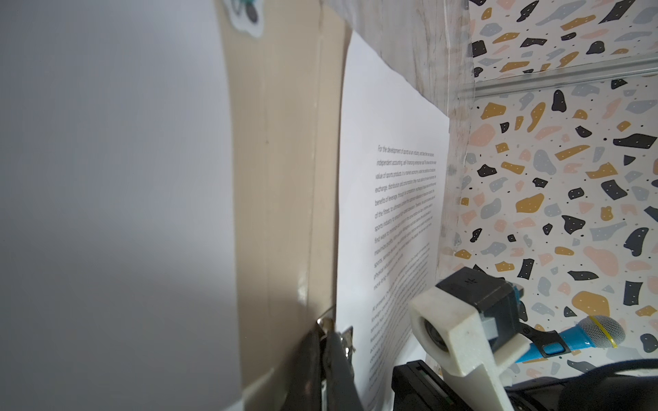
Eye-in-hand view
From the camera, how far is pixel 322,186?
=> approx. 9.0 cm
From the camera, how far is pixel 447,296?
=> approx. 12.3 cm
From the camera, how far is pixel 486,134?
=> approx. 63.5 cm
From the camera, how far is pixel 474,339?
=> approx. 10.9 cm
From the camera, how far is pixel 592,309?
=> approx. 55.1 cm
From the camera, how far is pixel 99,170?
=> approx. 3.9 cm
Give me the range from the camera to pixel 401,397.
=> approx. 16.5 cm
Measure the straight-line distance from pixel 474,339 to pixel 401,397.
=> approx. 8.9 cm
